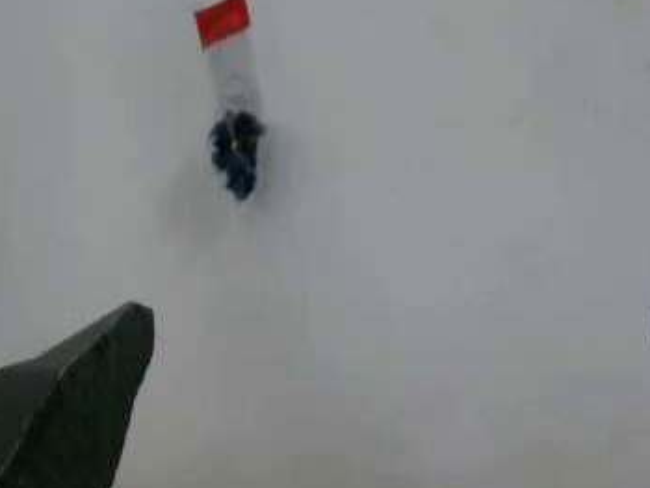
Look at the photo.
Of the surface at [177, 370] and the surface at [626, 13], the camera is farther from the surface at [177, 370].
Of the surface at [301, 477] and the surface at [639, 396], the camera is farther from the surface at [301, 477].
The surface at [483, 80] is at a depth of 19.1 inches.
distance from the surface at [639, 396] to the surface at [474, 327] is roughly 5.5 inches
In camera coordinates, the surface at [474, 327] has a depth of 20.2 inches.
